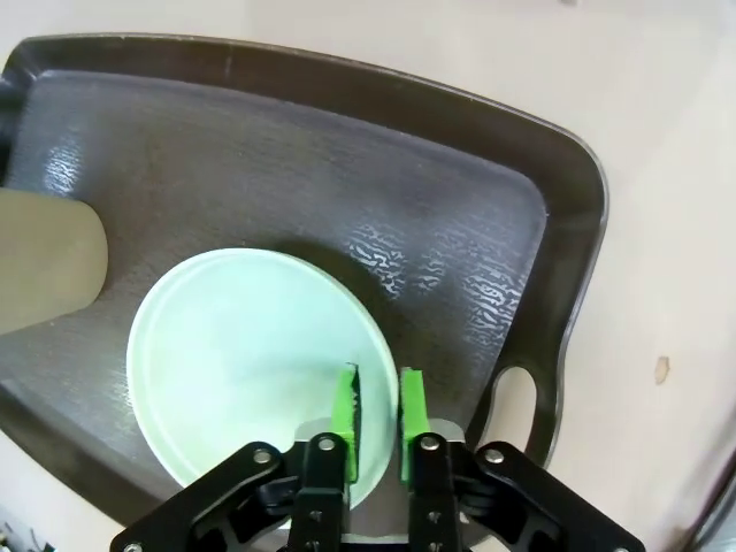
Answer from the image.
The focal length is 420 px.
- point [119, 16] depth value (centimetres): 19.7
- point [255, 331] depth (from camera) (centimetres): 17.3
- point [416, 488] distance to camera (centimetres): 9.6
- distance from camera to point [202, 265] (centimetres): 15.8
- point [602, 373] ↔ point [694, 268] distance (centimetres): 7.7
- real distance point [416, 488] to point [119, 16] (centimetres): 30.6
